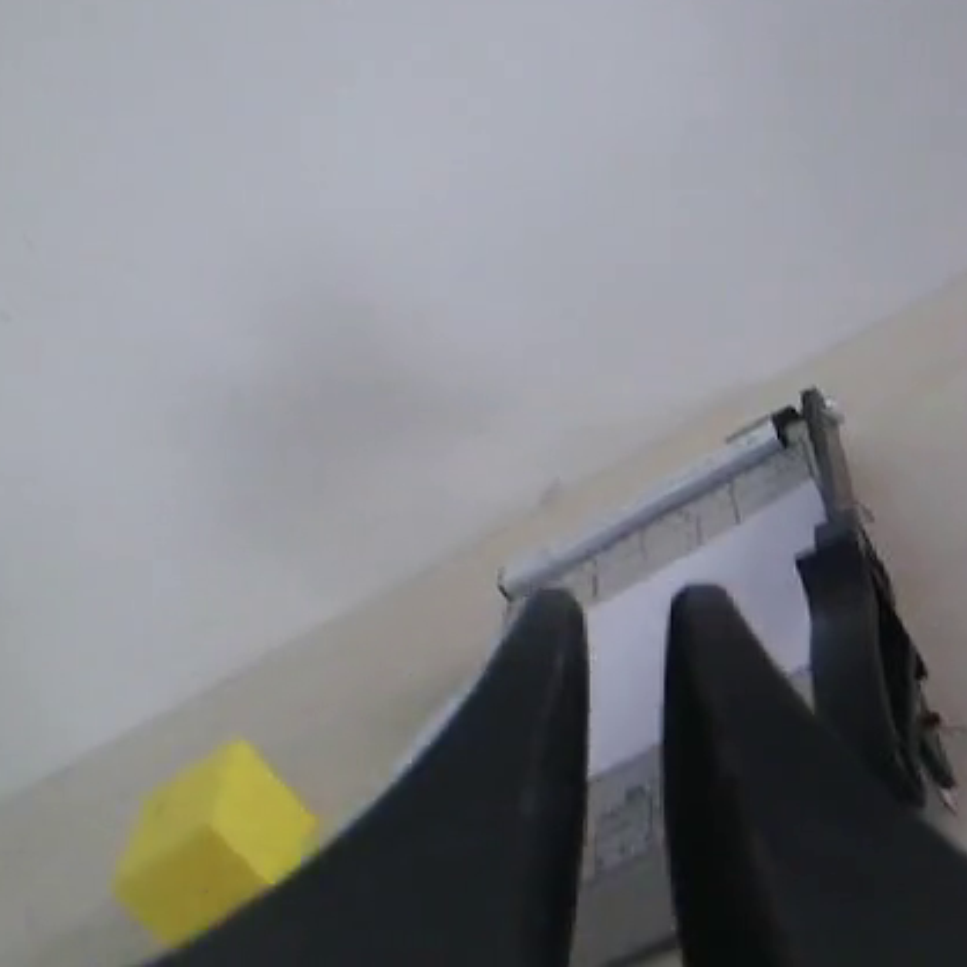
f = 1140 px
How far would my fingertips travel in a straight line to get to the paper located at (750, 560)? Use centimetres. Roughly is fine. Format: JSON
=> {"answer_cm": 37}
